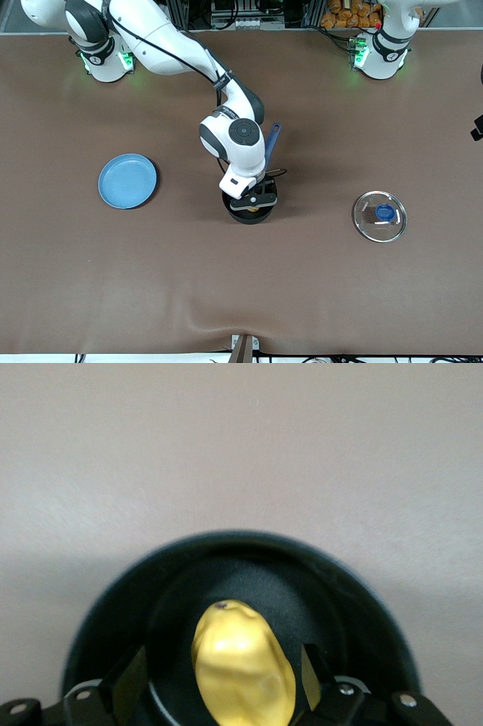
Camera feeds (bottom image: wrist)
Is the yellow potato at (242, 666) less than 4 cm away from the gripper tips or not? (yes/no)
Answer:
Yes
